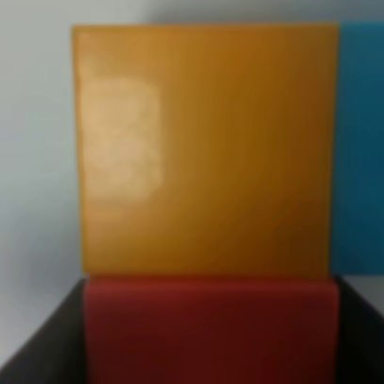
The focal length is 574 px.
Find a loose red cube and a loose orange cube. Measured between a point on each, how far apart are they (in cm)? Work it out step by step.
Loose red cube: at (211, 328), depth ≈ 11.0 cm
Loose orange cube: at (204, 152), depth ≈ 10.8 cm
Offset in the image plane ≈ 3.4 cm
Depth offset = 11.0 - 10.8 = 0.2 cm
Distance = √(offset in the image plane² + depth offset²) = √(3.4² + 0.2²) = 3.4 cm
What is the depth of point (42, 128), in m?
0.163
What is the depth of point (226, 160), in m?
0.108
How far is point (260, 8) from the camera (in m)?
0.154
